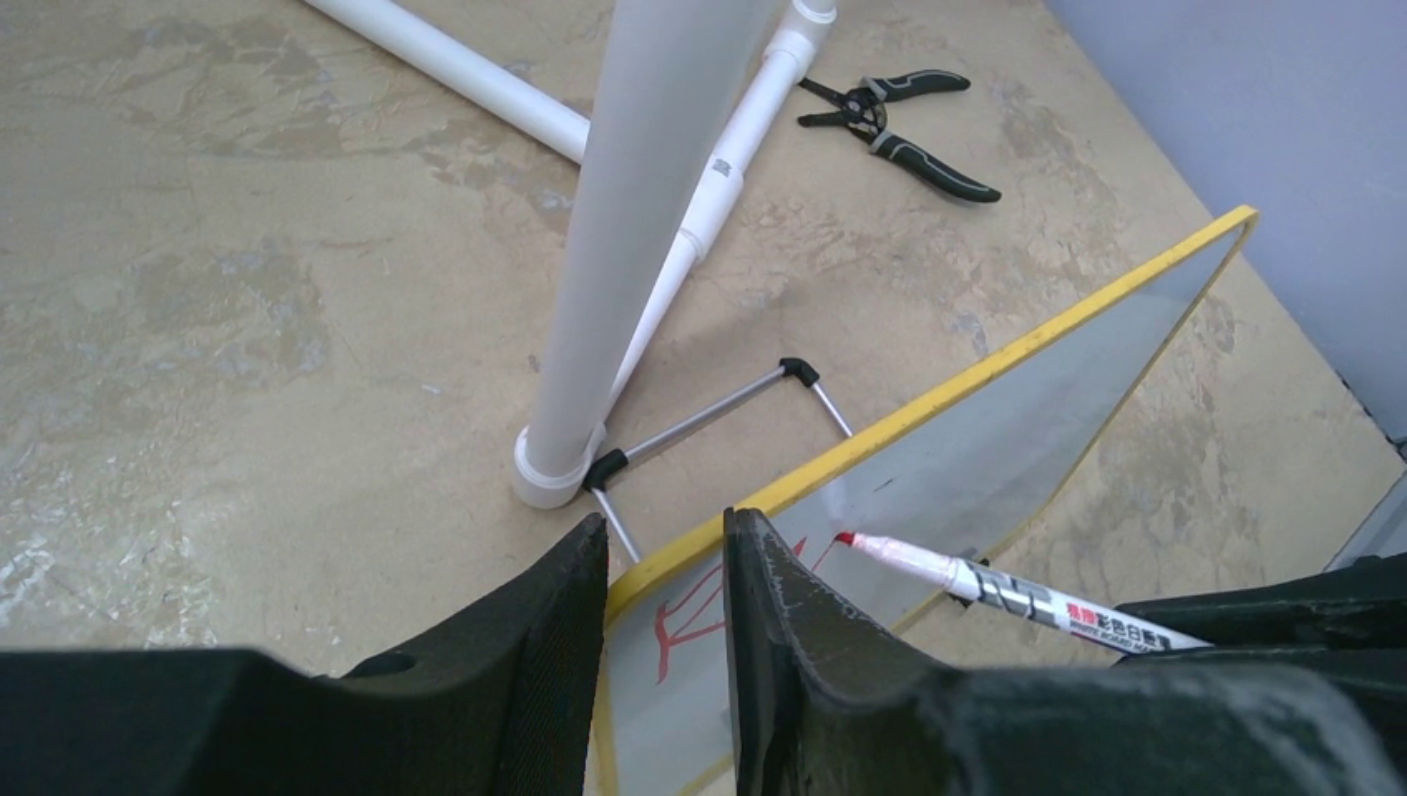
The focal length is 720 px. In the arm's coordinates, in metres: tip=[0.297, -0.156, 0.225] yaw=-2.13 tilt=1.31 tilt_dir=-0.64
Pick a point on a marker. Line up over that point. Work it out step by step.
Marker: at (964, 579)
Going straight down, the gripper lands at: (669, 528)
Offset right in the image ≈ 0.081 m
Offset up in the image ≈ -0.003 m
Image right, in the arm's axes = (cos(yaw), sin(yaw)) = (cos(-2.13), sin(-2.13)) = (-0.531, -0.848)
Image up, in the arm's axes = (-sin(yaw), cos(yaw)) = (0.848, -0.531)
Move = offset right * image right + offset up * image up = 0.081 * (-0.531, -0.848) + (-0.003) * (0.848, -0.531) = (-0.046, -0.067) m
Goal = tip + move = (0.297, -0.156) + (-0.046, -0.067) = (0.251, -0.223) m
Distance to move = sqrt((-0.046)^2 + (-0.067)^2) = 0.081 m
Lined up before moving (within 0.02 m)? 0.081 >= 0.02, so no
